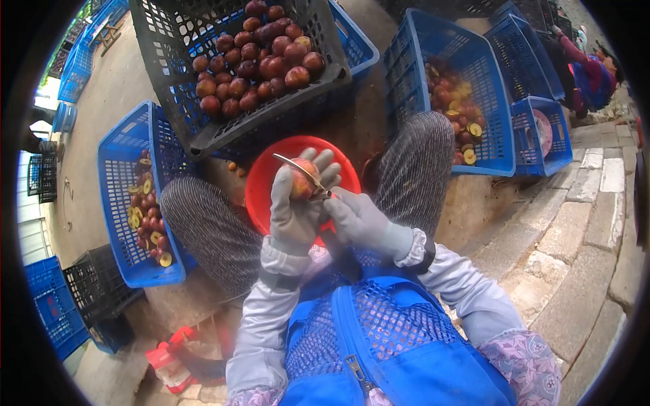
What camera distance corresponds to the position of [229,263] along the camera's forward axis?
32.3cm

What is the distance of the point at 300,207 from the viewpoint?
0.953 ft

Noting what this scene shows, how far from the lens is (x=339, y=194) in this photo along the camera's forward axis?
0.276m

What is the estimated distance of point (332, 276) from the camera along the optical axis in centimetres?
34.6

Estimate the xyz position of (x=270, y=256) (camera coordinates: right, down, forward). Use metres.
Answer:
(-0.083, 0.073, 0.258)

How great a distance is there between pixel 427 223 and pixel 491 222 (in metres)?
0.767

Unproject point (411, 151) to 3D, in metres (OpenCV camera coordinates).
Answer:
(0.128, -0.082, 0.320)

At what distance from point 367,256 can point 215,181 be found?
2.232 feet

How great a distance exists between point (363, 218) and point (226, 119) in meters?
0.449

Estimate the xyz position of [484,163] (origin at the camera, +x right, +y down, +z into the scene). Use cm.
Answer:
(55.3, -13.8, 60.6)

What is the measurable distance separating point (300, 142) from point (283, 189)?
28.8cm

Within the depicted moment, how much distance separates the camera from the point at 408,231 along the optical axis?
28.8 centimetres

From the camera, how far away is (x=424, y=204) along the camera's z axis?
0.333 m

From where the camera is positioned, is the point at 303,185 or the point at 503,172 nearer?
the point at 303,185

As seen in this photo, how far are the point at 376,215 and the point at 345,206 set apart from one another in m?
0.046

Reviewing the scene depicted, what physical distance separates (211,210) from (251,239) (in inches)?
3.62

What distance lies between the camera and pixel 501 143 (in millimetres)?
543

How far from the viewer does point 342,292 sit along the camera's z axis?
0.202 meters

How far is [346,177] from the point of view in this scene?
51.0 cm
